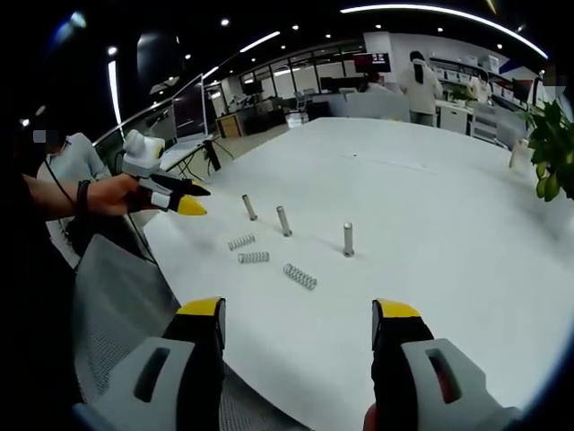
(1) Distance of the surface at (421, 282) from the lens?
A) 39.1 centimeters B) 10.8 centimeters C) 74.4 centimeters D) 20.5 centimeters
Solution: D
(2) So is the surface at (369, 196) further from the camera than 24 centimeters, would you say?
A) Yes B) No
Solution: A
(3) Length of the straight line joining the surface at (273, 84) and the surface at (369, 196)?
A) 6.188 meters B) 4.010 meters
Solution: A
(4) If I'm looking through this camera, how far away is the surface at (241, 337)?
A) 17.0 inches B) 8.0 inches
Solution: B
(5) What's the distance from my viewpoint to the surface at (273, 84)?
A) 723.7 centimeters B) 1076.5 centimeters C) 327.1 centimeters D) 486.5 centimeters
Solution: D
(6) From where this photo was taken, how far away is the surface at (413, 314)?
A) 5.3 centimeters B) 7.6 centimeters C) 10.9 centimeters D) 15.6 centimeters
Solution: B
